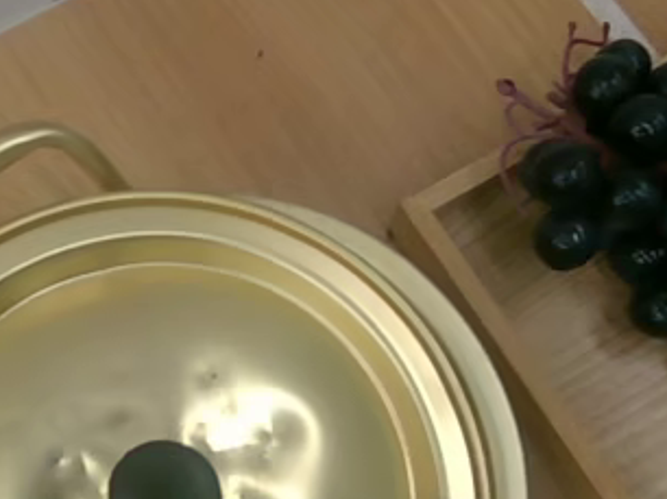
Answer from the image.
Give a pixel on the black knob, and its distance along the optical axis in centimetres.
(166, 493), 18.2 centimetres

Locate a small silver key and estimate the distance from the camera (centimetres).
I can't spot any small silver key.

